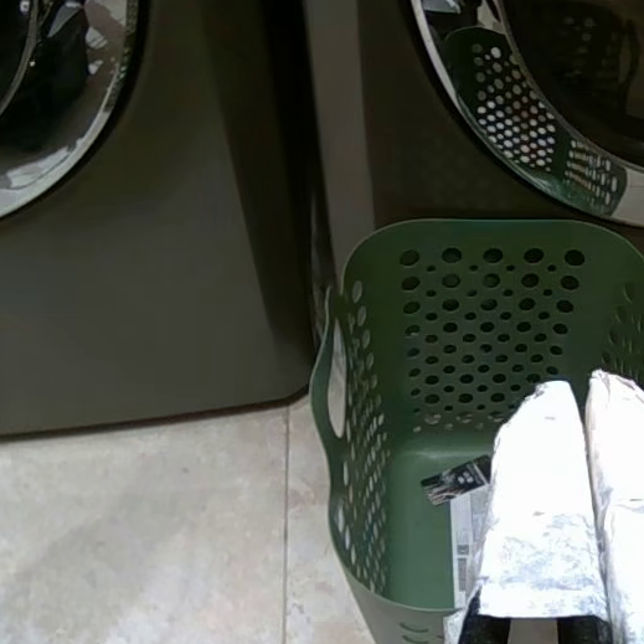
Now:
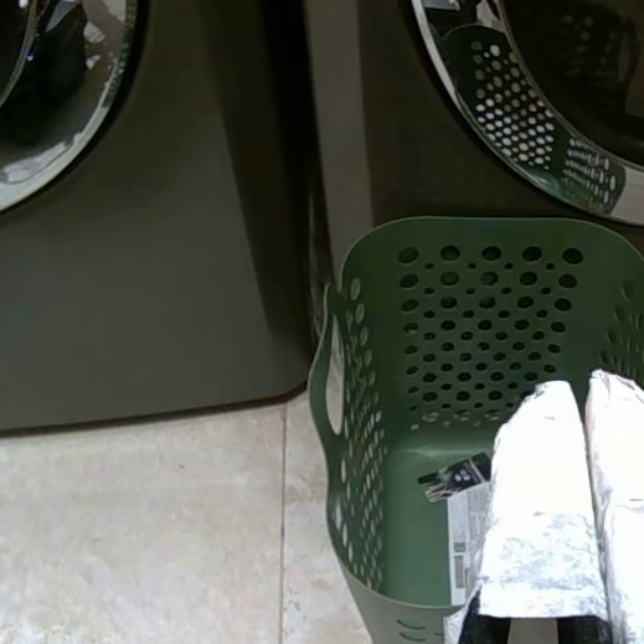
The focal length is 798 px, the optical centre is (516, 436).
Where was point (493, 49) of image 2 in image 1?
[494, 51]
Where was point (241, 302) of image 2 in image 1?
[243, 305]
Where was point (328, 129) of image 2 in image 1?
[329, 132]
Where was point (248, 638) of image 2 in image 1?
[252, 641]
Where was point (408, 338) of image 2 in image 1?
[410, 340]
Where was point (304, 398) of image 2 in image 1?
[306, 402]
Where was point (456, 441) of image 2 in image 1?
[458, 443]
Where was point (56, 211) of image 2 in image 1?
[58, 216]
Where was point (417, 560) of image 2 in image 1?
[420, 563]
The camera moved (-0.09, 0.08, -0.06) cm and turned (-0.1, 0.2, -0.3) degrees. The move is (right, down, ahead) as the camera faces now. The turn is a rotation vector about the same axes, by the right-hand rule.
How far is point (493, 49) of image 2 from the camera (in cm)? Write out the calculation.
Same point in image 1: (494, 51)
Lens distortion: small
With the camera's turn undone = (494, 51) rotated by (0.1, -0.2, 0.3) degrees = (493, 49)
Shift in x = 493 - 493 = 0 px, too small to triangulate
Estimated depth ≈ 60.9 cm
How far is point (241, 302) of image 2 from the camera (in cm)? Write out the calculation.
Same point in image 1: (243, 305)
Lens distortion: small
With the camera's turn undone = (243, 305) rotated by (0.1, -0.2, 0.3) degrees = (240, 302)
Shift in x = 240 - 241 = -1 px, too small to triangulate
Estimated depth ≈ 83.1 cm
